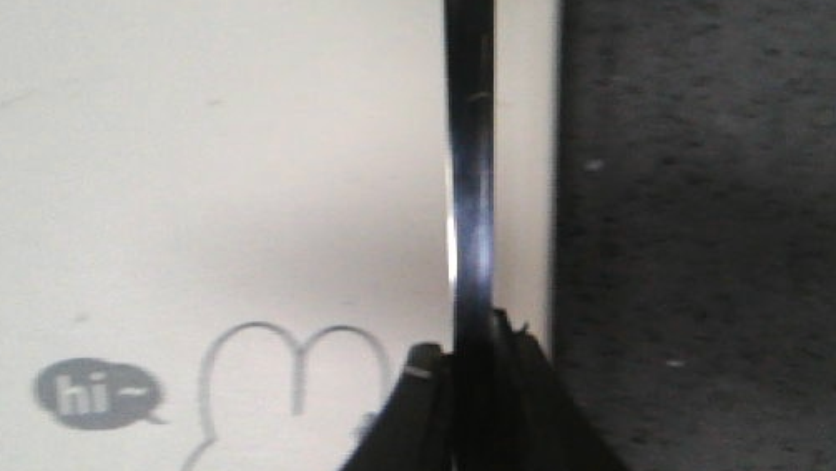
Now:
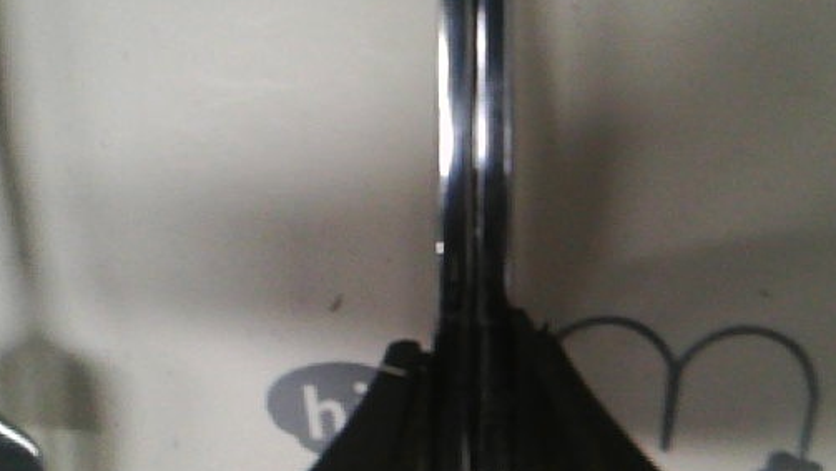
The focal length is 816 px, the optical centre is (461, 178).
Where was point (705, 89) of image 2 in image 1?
[306, 180]
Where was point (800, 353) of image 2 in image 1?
[373, 342]
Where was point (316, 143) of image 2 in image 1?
[79, 213]
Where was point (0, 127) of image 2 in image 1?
out of view
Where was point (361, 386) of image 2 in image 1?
[98, 375]
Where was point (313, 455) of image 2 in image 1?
[62, 427]
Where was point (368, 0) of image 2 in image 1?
[114, 130]
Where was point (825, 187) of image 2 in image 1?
[377, 236]
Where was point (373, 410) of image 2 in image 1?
on the gripper
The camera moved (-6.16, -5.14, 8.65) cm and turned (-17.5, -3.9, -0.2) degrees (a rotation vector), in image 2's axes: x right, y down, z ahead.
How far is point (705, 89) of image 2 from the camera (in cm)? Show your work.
Same point in image 1: (306, 180)
Lens distortion: small
With the camera's turn undone = (306, 180) rotated by (17.5, 3.9, 0.2) degrees = (358, -76)
Parallax in x = 358 - 705 = -347 px
Pixels from centre = 358 - 461 = -103 px
Depth = (focal length * move right - pixels from centre * move ahead) / parallax = (816 * (-6.16) - (-103) * 8.65) / (-347) = (-5026.56 - (-890.95)) / (-347) = -4135.61 / (-347) = 11.9 cm
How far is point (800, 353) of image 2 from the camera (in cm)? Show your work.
Same point in image 1: (373, 342)
Lens distortion: small
With the camera's turn undone = (373, 342) rotated by (17.5, 3.9, 0.2) degrees = (430, 90)
Parallax in x = 430 - 800 = -370 px
Pixels from centre = 430 - 461 = -31 px
Depth = (focal length * move right - pixels from centre * move ahead) / parallax = (816 * (-6.16) - (-31) * 8.65) / (-370) = (-5026.56 - (-268.15)) / (-370) = -4758.41 / (-370) = 12.9 cm
